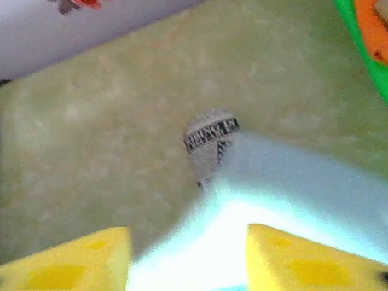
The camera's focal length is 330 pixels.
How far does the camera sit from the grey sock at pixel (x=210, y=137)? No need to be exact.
12 inches

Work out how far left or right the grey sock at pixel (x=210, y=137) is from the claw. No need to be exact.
Right 1 inch

